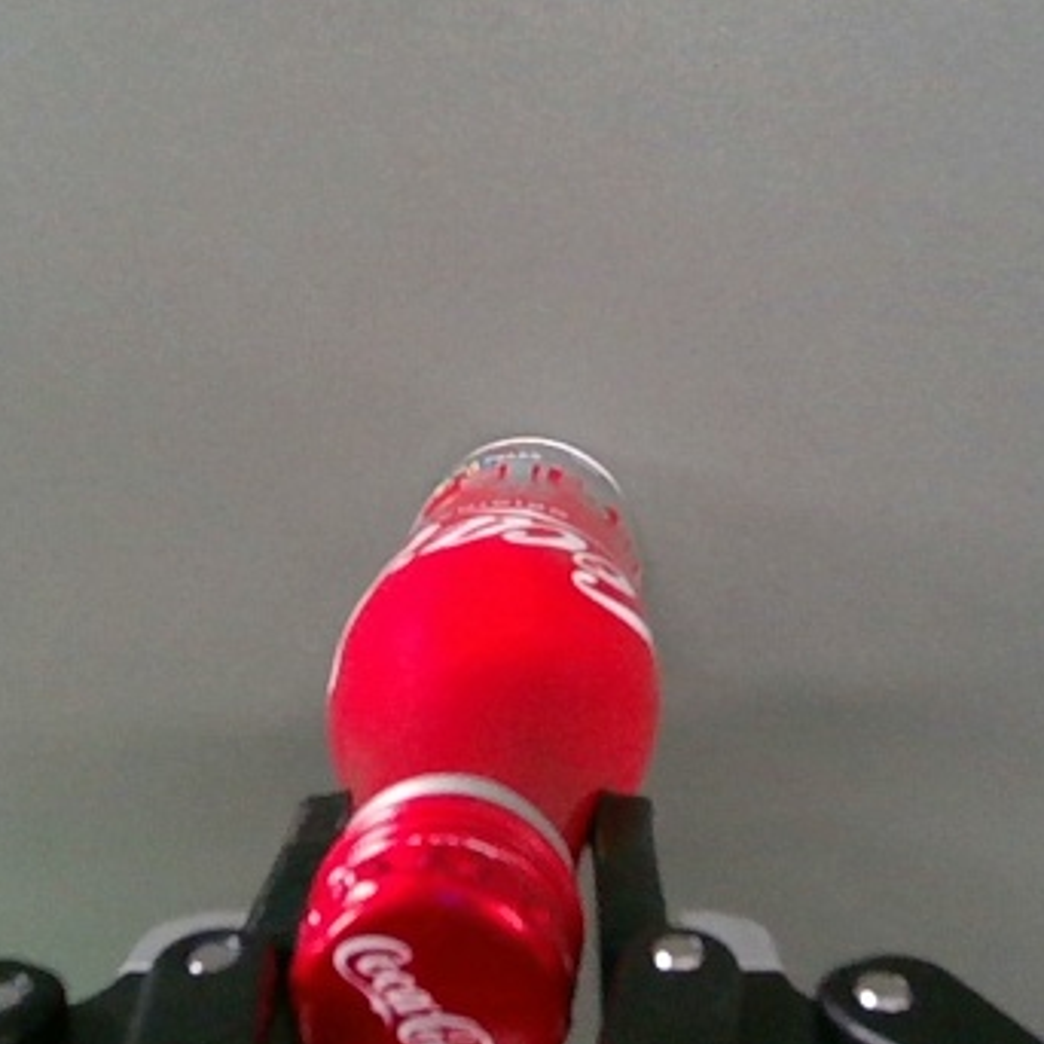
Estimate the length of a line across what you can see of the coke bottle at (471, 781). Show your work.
Actual span ≈ 3.1 cm
Endpoints: (337, 764), (598, 798)
Span in the image = √((598 − 337)² + (798 − 764)²) = 263 px
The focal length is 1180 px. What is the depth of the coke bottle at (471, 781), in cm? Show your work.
Depth = focal length × actual span / span in the image = 1180 × 3.1 / 263 = 13.9 cm
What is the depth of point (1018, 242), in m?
0.275
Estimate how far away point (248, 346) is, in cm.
29.6
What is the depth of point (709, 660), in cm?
29.6
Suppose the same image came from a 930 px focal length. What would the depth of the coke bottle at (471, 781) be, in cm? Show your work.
Depth = focal length × actual span / span in the image = 930 × 3.1 / 263 = 11.0 cm
